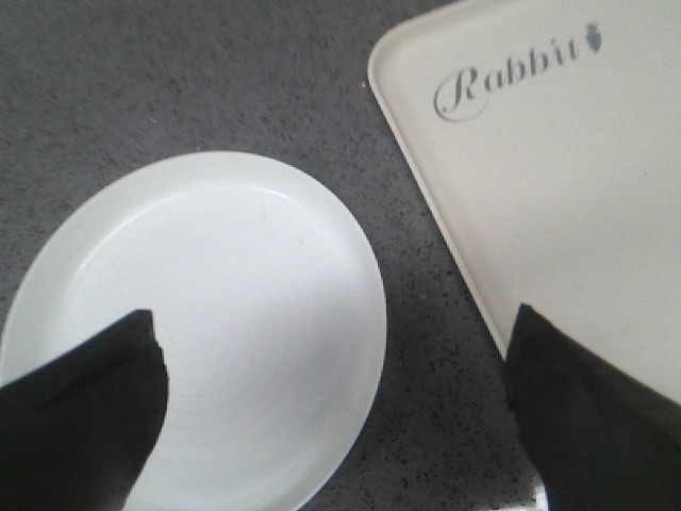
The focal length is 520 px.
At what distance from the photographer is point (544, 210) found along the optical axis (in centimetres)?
25.4

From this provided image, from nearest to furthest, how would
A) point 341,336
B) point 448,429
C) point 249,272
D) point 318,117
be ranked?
point 448,429 < point 341,336 < point 249,272 < point 318,117

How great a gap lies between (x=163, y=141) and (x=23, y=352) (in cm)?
13.6

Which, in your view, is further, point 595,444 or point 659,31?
point 659,31

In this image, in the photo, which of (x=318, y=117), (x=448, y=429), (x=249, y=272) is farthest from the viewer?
(x=318, y=117)

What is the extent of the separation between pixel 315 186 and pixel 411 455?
0.131m

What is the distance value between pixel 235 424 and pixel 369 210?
0.123 m

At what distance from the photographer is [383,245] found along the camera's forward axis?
26.5 cm

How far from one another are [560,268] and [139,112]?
25.7 centimetres

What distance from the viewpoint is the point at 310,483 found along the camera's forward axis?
215 millimetres

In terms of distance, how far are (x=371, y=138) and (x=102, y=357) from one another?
0.225 m

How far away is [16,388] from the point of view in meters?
0.075

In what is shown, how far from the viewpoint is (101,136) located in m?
0.322

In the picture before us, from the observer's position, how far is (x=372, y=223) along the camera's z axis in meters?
0.271

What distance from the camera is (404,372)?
0.785 feet

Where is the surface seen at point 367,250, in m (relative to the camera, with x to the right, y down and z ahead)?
(0.012, 0.009, 0.242)

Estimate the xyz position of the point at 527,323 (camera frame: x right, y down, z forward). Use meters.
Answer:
(0.036, 0.018, 0.102)

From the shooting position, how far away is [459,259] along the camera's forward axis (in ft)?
0.801

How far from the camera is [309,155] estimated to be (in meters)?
0.294

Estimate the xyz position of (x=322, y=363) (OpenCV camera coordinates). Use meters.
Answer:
(-0.009, 0.062, 0.245)

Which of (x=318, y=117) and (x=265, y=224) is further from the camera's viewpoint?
(x=318, y=117)

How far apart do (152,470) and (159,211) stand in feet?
0.429

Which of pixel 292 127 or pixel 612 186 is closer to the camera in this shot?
pixel 612 186
